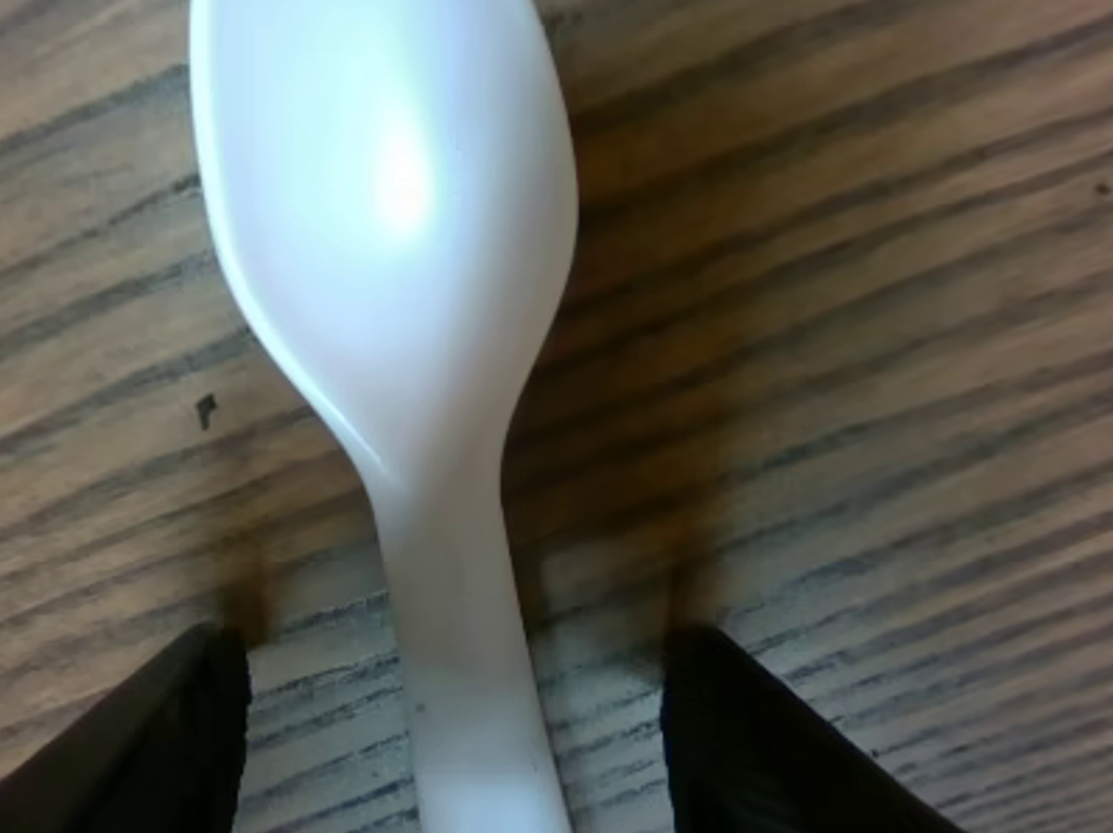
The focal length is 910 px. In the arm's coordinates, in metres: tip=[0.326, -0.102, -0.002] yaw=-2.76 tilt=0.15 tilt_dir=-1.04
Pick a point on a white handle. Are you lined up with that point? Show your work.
White handle: at (482, 753)
Spot straight below the gripper: (437, 678)
Error right in the picture ~ 0.005 m
Error up in the picture ~ -0.006 m
Picture right, in the arm's axes = (cos(yaw), sin(yaw)) = (cos(-2.76), sin(-2.76)) = (-0.928, -0.372)
Picture up, in the arm's axes = (-sin(yaw), cos(yaw)) = (0.372, -0.928)
Move = error right * picture right + error up * picture up = 0.005 * (-0.928, -0.372) + (-0.006) * (0.372, -0.928) = (-0.007, 0.004) m
New position = tip + move = (0.326, -0.102) + (-0.007, 0.004) = (0.319, -0.098) m
Length of the move = sqrt((-0.007)**2 + 0.004**2) = 0.008 m
Lined up (within 0.02 m)? 0.008 < 0.02, so yes
